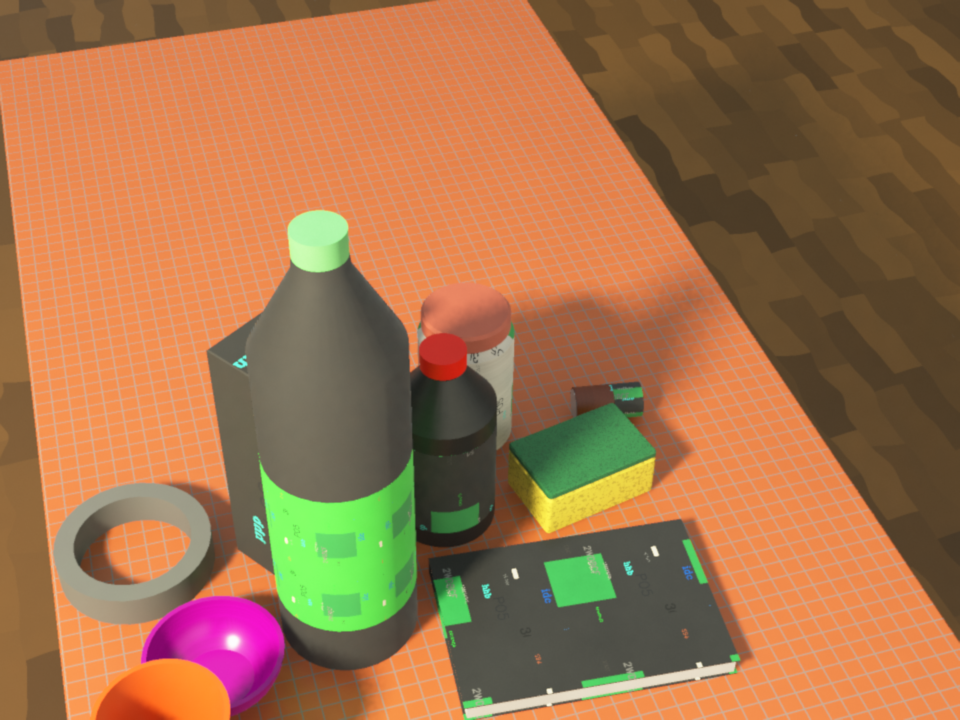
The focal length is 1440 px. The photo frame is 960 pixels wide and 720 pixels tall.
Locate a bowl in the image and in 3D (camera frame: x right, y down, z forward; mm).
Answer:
[223,644], at (-161, 179, 902)

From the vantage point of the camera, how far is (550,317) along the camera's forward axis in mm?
1149

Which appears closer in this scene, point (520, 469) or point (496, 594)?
point (496, 594)

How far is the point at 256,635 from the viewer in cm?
89.7

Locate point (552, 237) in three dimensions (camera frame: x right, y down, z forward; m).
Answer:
(0.062, -0.105, 1.226)

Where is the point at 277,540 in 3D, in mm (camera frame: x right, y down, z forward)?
(-118, 105, 839)

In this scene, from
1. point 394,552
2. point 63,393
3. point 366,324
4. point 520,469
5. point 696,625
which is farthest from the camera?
point 63,393

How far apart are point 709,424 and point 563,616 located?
0.222 meters

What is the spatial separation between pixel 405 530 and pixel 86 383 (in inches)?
14.20

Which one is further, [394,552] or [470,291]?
[470,291]

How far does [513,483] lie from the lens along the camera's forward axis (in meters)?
1.003

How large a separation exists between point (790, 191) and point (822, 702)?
5.714ft

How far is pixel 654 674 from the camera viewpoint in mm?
879

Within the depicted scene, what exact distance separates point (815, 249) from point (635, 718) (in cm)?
164.0

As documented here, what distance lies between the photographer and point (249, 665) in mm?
893

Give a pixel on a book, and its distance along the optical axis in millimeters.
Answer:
(578, 619), 909 millimeters

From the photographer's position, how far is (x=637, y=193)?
1.275m

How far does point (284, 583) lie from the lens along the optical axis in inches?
33.99

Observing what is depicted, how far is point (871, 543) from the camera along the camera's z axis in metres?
0.977
